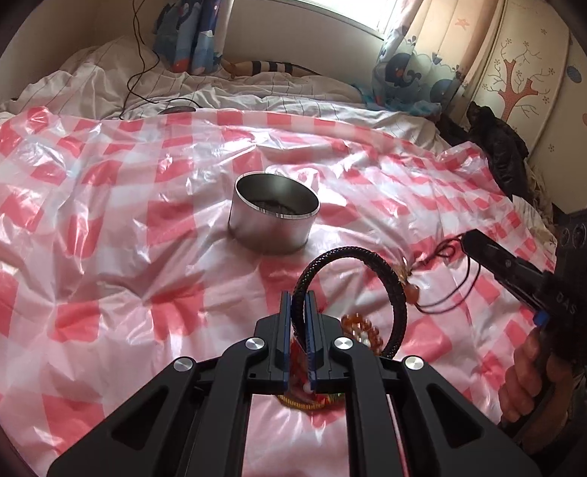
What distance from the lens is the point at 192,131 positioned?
0.382 meters

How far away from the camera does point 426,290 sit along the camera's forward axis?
0.839 feet

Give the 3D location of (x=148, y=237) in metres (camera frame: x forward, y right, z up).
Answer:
(0.203, -0.148, 0.001)

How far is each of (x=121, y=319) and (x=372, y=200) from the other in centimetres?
38.5

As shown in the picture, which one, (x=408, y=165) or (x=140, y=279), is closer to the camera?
(x=140, y=279)

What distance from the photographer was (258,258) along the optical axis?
0.237 m

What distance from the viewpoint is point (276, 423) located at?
133mm

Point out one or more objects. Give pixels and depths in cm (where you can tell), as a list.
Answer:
- sheet (107, 228): 18.4 cm
- tin (274, 224): 22.4 cm
- dark cord (451, 291)
- amber pendant (410, 293): 24.5 cm

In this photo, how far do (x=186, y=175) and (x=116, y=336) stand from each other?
0.687 feet

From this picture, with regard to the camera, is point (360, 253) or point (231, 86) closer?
point (360, 253)

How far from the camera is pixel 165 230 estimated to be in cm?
21.8

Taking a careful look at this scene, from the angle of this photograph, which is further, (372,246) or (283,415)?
(372,246)

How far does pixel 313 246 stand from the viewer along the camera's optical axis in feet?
0.912

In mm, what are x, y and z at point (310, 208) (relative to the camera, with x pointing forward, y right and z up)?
(276, 20, 36)

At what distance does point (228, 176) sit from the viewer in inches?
11.74

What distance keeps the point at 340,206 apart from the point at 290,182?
0.084 meters

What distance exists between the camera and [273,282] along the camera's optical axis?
0.213m

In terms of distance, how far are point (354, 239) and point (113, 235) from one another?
0.929 feet
